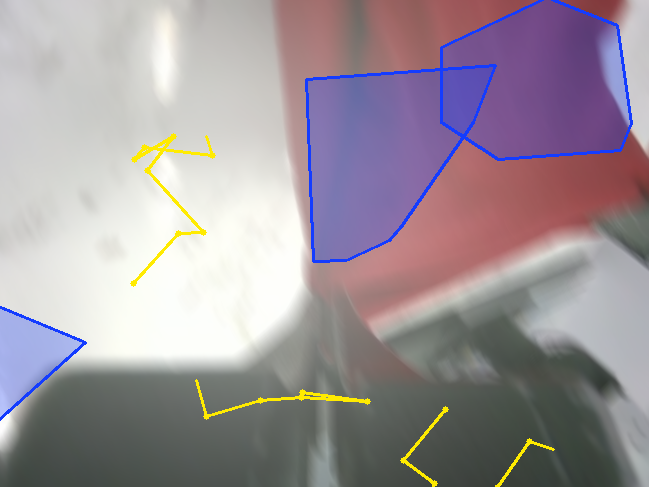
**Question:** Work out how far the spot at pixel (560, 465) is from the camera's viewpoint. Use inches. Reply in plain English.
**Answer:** Around 1.1 inches.

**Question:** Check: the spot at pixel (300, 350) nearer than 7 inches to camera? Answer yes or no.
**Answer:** yes

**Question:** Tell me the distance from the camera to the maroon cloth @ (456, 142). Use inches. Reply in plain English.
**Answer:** Around 8.3 inches.

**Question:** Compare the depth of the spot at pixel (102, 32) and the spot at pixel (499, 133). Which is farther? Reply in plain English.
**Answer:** I'd go with the spot at pixel (499, 133).

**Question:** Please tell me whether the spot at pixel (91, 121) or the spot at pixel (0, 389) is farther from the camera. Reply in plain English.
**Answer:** The spot at pixel (0, 389) is farther.

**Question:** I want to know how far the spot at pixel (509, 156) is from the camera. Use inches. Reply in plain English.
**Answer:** It's roughly 9.3 inches from the lens.

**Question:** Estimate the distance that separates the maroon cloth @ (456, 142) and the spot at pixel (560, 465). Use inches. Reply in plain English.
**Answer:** 8.0 inches

